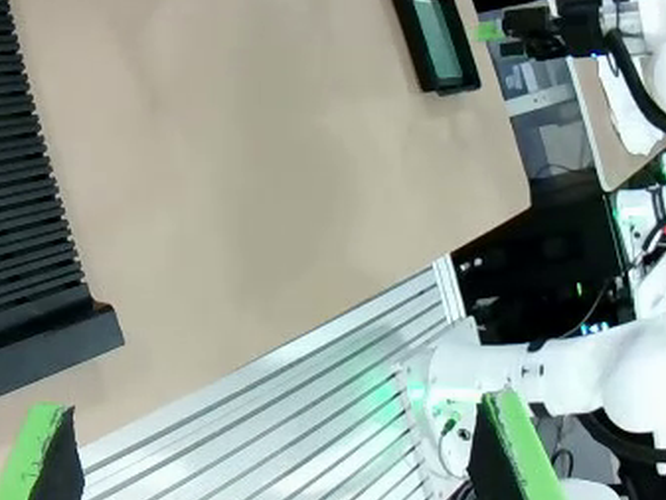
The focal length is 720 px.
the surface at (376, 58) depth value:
87.5 centimetres
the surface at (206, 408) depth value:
77.4 centimetres
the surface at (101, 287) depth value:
52.7 centimetres
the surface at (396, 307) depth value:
107.5 centimetres
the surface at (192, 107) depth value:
62.8 centimetres
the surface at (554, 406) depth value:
100.9 centimetres
